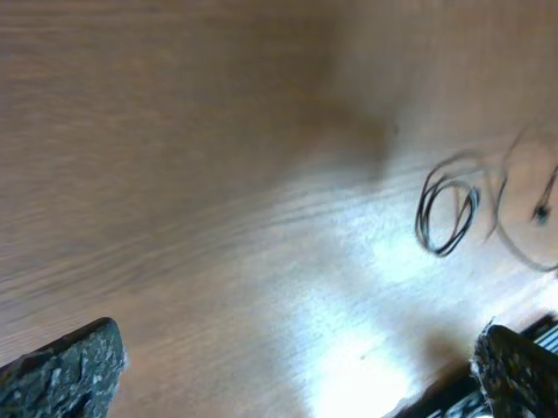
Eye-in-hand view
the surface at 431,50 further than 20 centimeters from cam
Yes.
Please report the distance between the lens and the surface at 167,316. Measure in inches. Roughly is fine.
About 12 inches from the camera.
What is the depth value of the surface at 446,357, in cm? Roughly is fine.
The camera is 50 centimeters from the surface at 446,357.
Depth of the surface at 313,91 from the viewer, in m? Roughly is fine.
Around 0.30 meters.
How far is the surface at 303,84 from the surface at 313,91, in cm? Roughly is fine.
Around 1 centimeter.
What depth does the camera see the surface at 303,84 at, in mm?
299 millimeters, roughly.
